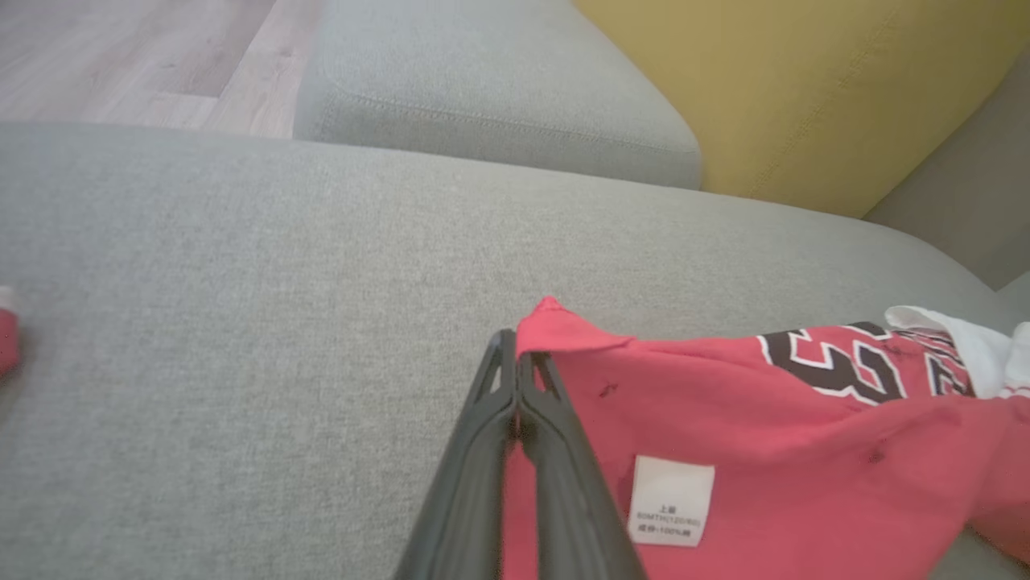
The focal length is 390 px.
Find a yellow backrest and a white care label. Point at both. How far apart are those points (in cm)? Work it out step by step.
Yellow backrest: pixel (821, 89), depth ≈ 48.6 cm
White care label: pixel (673, 484), depth ≈ 13.4 cm
Offset in the image plane ≈ 48.0 cm
Depth offset = 48.6 − 13.4 = 35.2 cm
Straight-line distance = √(offset in the image plane² + depth offset²) = √(48.0² + 35.2²) = 59.5 cm
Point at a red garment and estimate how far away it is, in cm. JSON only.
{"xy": [859, 461], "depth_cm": 14.3}
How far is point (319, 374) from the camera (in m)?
0.156
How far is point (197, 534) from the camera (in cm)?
11.5
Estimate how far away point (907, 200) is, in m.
0.630
